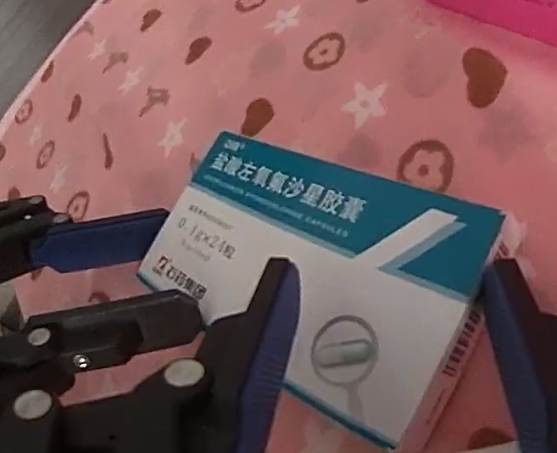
Query: Check: point (258, 298) nearer than 48mm to camera? Yes or no?
Result: no
Query: In terms of distance to the camera, which is greater: point (340, 369) or point (283, 239)?
Result: point (283, 239)
Query: Where along the depth axis is point (345, 231), counting from the camera? Measure in mm.
Result: approximately 142mm
Query: camera to point (242, 202) distance pls
Measure in mm.
Result: approximately 170mm
